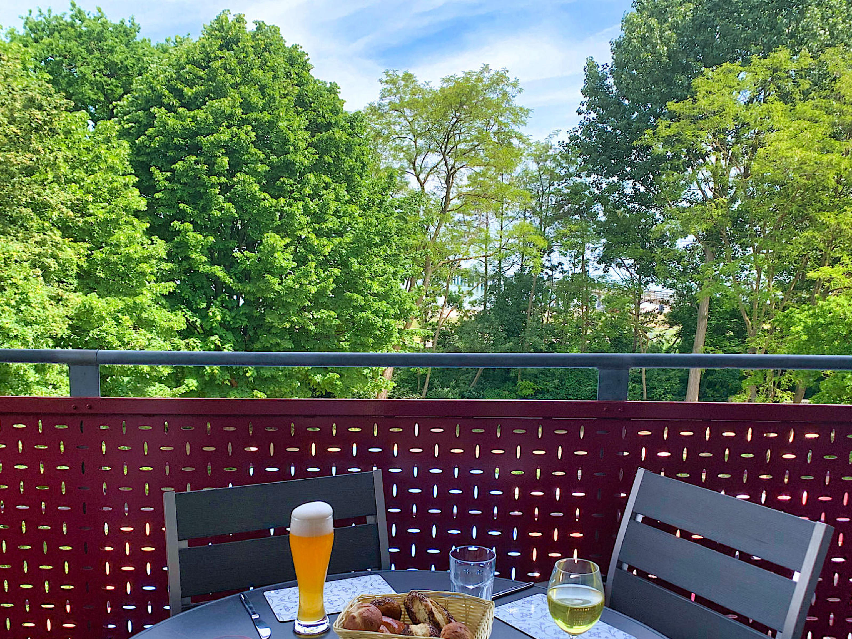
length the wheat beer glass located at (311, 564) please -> About 0.7 feet.
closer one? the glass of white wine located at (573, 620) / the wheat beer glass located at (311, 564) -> The glass of white wine.
